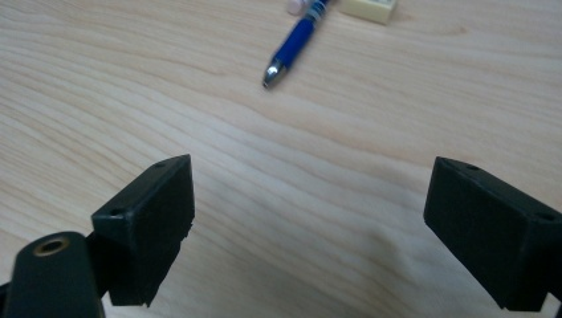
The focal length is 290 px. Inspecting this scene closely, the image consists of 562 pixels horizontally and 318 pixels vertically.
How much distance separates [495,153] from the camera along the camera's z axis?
0.135 meters

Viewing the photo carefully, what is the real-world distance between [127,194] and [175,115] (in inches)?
3.56

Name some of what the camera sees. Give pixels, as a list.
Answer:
- pale eraser [370,9]

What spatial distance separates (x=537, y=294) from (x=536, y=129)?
111 mm

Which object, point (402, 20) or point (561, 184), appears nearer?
point (561, 184)

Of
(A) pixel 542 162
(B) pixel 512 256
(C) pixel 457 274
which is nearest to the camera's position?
(B) pixel 512 256

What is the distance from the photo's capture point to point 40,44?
18.7 centimetres

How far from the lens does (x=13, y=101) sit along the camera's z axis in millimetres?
162

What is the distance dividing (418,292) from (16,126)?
8.17 inches

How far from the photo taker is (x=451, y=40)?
0.176m

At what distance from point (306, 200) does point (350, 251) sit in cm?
2.7

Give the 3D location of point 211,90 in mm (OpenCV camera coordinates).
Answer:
(-38, -38, 160)

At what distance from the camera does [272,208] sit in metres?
0.124

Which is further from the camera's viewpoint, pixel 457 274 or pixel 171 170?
pixel 457 274

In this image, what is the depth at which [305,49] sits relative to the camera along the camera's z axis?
17.5cm

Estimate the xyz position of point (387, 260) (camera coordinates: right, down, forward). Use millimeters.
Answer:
(42, 40, 112)

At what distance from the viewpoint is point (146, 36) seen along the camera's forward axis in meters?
0.187

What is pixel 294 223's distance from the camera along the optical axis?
0.395ft
